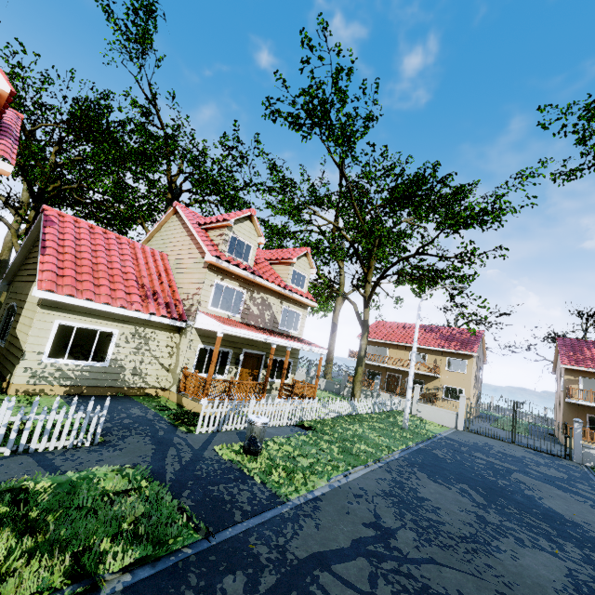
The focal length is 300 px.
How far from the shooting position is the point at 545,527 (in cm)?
779

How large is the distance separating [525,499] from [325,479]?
6939 mm

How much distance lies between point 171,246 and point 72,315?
6601mm

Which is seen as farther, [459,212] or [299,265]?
[299,265]

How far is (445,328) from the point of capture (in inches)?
1476

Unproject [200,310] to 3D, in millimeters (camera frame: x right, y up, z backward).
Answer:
(-4271, -593, -13078)

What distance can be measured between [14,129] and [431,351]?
119 ft

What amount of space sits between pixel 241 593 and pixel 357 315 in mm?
22325

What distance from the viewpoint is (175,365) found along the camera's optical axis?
42.2 ft

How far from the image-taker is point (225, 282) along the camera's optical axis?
557 inches

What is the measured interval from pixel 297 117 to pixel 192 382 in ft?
50.6

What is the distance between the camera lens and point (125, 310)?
11078 mm

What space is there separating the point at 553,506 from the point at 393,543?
7.68m

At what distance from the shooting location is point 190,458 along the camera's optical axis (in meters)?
7.41

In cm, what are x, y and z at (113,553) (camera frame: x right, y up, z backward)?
(-245, -342, -398)

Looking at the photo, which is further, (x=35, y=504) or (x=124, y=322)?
(x=124, y=322)

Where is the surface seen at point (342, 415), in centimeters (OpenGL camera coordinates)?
(253, -660, -1669)

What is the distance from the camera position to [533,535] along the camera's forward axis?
7.21 meters

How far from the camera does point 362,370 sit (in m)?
23.9

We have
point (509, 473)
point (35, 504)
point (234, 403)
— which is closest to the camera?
point (35, 504)

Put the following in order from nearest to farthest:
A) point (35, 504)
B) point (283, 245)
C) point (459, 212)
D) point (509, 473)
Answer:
point (35, 504) < point (509, 473) < point (459, 212) < point (283, 245)

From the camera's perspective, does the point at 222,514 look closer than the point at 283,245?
Yes

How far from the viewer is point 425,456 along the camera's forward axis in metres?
12.6
